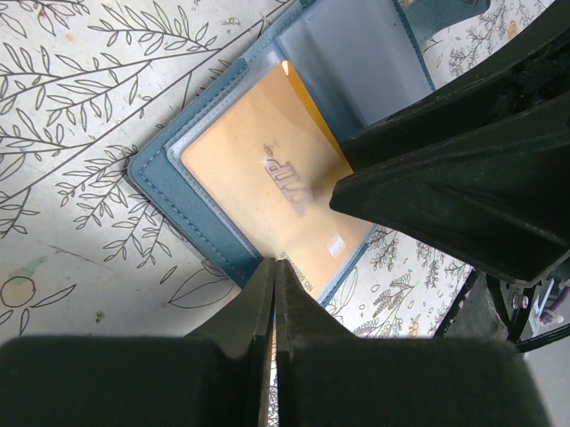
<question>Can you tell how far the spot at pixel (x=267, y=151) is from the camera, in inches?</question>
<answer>About 5.5 in from the camera.</answer>
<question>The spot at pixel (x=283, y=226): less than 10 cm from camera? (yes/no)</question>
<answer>no</answer>
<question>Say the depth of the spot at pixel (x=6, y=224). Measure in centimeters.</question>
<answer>The depth is 10.0 cm.</answer>
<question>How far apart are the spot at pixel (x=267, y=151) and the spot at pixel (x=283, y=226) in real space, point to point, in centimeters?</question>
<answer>Just about 2.9 cm.</answer>
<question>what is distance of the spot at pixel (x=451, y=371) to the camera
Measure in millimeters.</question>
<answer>That's 32 mm.</answer>
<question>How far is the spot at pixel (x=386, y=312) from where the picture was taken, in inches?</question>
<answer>About 8.1 in.</answer>
